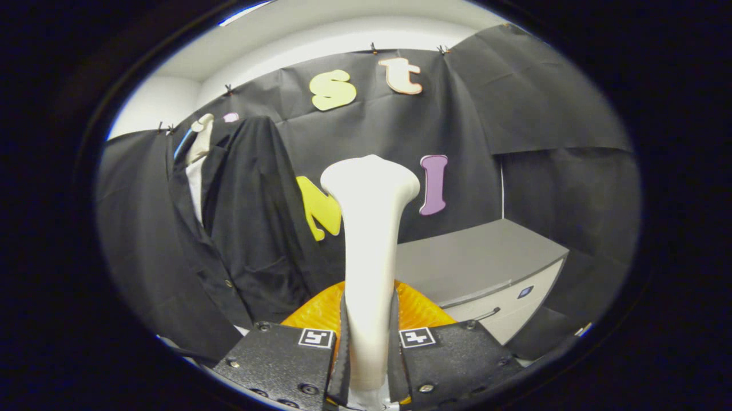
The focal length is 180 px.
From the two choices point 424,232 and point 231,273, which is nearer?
point 231,273

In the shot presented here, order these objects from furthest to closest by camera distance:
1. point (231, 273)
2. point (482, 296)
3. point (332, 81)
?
point (332, 81) → point (231, 273) → point (482, 296)

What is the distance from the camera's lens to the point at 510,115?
1.565 feet

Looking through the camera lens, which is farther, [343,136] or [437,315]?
[343,136]

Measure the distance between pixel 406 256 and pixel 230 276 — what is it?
0.46 meters

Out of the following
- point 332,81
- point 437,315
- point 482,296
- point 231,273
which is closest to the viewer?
point 437,315

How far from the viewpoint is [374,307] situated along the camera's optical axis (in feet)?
0.33

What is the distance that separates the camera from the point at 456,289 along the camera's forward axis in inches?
11.42

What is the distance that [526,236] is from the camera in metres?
0.37

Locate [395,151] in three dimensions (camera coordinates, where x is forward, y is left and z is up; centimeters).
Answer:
(72.2, -9.9, 26.8)

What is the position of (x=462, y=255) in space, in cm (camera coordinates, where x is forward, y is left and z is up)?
(40.3, -22.7, -13.4)

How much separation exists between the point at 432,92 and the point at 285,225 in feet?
2.87

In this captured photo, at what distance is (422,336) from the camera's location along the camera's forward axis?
0.06 meters

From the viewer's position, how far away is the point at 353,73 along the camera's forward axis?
0.62 m

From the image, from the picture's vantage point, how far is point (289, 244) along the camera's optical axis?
0.34m

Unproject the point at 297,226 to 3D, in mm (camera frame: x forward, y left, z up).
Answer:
(350, 150, -42)

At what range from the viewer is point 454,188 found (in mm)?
794

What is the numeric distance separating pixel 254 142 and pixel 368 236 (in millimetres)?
362

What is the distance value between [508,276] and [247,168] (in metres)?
0.58

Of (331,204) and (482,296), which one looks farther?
(331,204)

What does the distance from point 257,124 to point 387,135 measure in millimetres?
519

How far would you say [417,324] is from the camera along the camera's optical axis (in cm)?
7.7

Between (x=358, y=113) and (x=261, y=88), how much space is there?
1.863 ft
